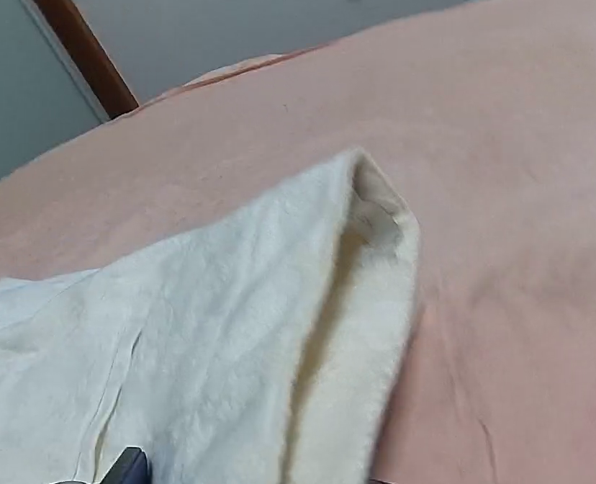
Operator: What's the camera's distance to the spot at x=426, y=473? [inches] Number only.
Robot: 5.5
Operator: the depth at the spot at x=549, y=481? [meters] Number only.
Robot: 0.121
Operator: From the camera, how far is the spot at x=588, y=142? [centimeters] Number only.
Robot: 23.9
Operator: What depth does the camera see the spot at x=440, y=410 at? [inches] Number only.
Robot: 6.1
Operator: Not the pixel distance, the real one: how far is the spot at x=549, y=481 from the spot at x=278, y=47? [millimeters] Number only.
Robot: 1455
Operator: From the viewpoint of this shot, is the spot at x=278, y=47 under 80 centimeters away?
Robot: no
